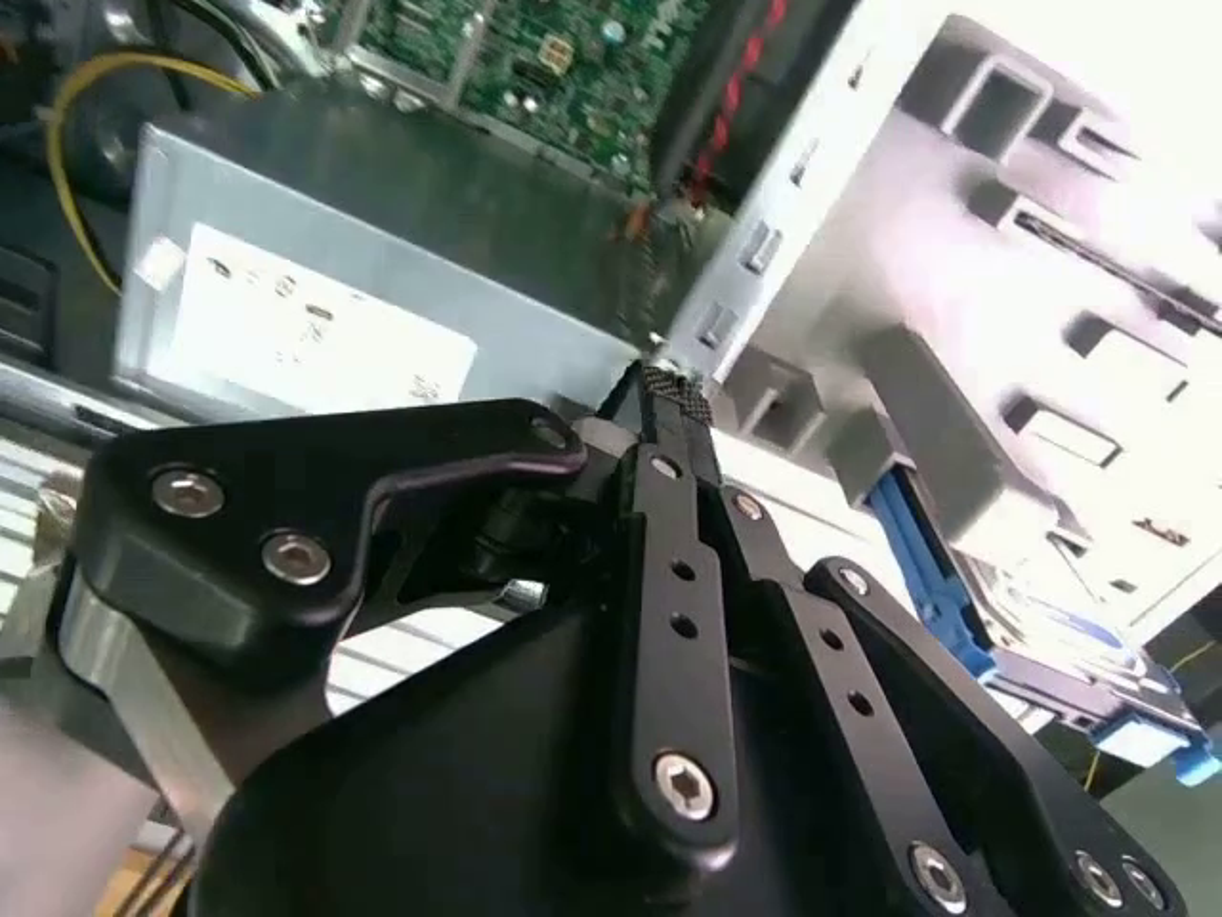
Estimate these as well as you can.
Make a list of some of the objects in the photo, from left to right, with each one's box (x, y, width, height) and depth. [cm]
1. yellow cable: [46, 52, 212, 242], 27.3 cm
2. silver metal box: [116, 82, 554, 336], 19.8 cm
3. green circuit board: [357, 0, 355, 191], 30.0 cm
4. red cable: [691, 0, 96, 204], 17.7 cm
5. blue plastic bracket: [867, 470, 130, 214], 29.3 cm
6. blue plastic bracket: [1172, 734, 50, 53], 28.4 cm

